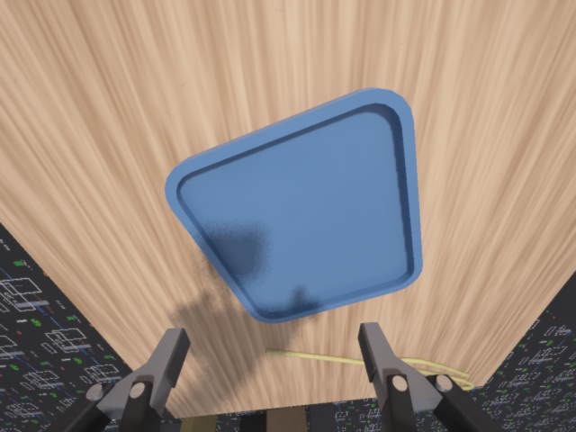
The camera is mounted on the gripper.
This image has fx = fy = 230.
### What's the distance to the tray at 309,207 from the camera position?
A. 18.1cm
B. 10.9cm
A. 18.1cm

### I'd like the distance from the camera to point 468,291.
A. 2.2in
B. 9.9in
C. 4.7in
B. 9.9in

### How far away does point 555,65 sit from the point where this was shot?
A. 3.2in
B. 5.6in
B. 5.6in

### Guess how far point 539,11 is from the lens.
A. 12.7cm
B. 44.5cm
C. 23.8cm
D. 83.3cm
A. 12.7cm

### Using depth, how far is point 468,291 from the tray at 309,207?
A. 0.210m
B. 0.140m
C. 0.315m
A. 0.210m

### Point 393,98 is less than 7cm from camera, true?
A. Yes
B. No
B. No

